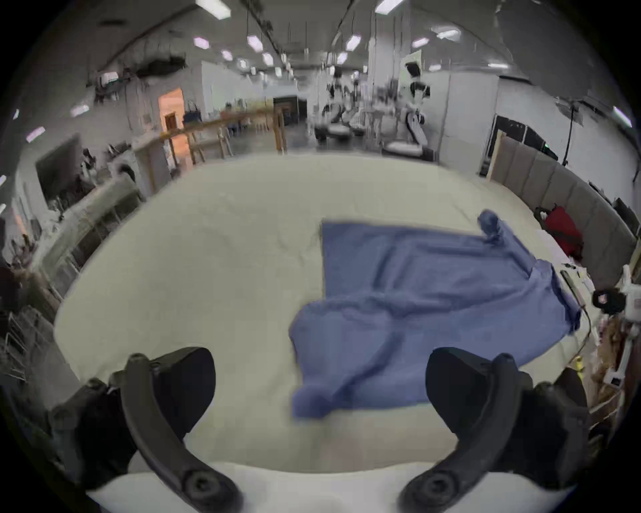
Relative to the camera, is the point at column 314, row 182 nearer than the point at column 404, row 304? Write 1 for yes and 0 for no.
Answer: 0
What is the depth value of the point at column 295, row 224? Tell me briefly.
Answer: Around 41.3 cm.
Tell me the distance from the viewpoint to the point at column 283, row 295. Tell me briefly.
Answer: Roughly 27.6 cm from the viewpoint.
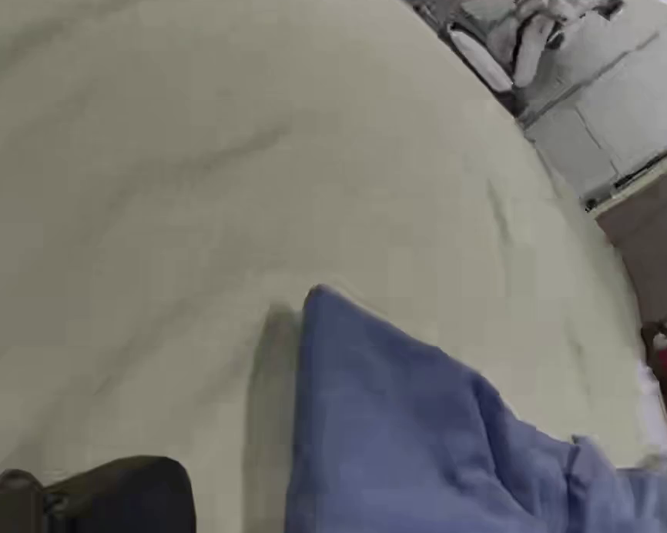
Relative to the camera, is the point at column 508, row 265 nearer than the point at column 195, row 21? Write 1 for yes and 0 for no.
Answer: 0
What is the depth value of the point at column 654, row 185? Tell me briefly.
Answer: Around 109.6 cm.
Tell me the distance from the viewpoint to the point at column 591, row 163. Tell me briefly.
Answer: Roughly 260.4 cm from the viewpoint.
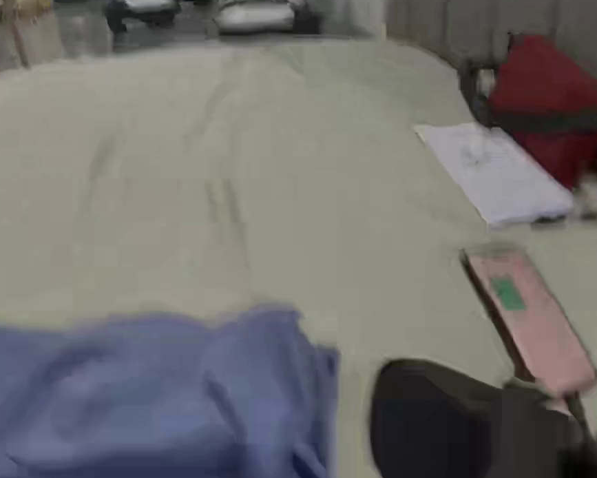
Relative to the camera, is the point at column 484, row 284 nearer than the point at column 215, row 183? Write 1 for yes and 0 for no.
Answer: 1
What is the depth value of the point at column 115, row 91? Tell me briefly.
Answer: Around 67.9 cm.
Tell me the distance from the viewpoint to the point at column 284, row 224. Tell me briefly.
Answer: Roughly 39.4 cm from the viewpoint.
